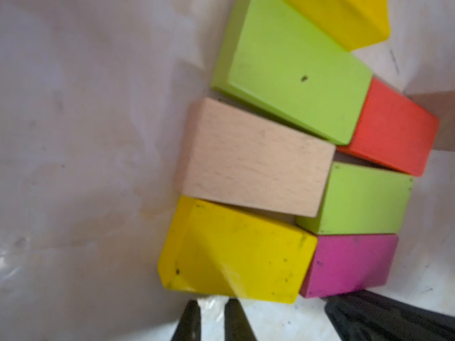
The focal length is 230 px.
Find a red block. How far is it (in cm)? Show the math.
Position in the image: (393, 131)
Opposite edges: (378, 163), (410, 100)
Apparent size = √((410 − 378)² + (163 − 100)²) = 71 px
Physical size ≈ 3.1 cm
Depth = focal length × physical size ÷ apparent size = 230 × 3.1 ÷ 71 = 10.0 cm
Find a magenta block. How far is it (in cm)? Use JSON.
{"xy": [350, 263], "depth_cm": 11.2}
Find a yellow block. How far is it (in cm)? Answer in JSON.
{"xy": [235, 259], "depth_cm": 8.6}
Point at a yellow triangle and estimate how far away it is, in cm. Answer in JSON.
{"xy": [335, 5], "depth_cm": 6.9}
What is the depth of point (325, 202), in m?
0.10
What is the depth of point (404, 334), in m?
0.10
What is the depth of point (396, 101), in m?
0.10
